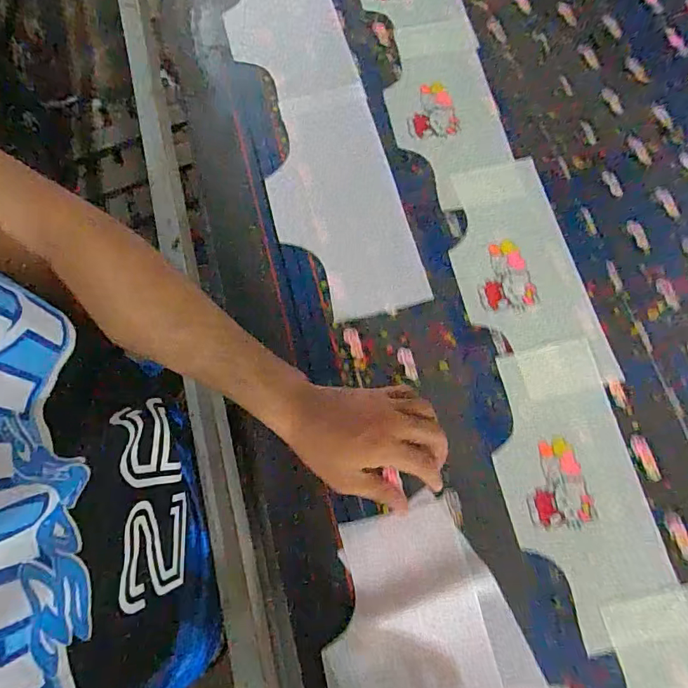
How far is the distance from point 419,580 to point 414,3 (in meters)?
0.74

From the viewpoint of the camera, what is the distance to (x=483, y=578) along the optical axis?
0.43 metres

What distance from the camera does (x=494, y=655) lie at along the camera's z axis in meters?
0.42

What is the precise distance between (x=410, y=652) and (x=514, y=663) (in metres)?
0.09

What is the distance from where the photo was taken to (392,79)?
0.62 metres

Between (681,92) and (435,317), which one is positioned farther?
(681,92)

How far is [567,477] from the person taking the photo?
469mm

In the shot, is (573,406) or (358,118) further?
(358,118)

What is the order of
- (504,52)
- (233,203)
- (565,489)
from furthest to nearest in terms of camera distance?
(504,52) → (233,203) → (565,489)

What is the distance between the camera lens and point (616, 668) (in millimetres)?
421

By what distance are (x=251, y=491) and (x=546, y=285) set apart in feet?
1.30

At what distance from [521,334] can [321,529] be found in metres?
0.30

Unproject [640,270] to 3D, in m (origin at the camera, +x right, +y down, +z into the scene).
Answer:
(0.341, -0.085, 0.535)

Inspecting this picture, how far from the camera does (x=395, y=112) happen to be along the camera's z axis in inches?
23.65

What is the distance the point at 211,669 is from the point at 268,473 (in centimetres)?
17.6

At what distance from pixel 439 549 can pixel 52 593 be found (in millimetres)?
332

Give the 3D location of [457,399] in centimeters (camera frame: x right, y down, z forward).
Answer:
(12.0, 5.8, 48.8)

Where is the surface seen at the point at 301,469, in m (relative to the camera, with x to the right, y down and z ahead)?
(-0.042, 0.126, 0.465)

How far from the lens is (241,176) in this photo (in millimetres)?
590

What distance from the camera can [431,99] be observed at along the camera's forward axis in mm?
605

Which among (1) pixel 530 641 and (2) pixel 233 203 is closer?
(1) pixel 530 641

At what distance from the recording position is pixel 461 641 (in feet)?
1.40

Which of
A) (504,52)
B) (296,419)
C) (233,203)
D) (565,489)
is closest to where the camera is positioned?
(296,419)
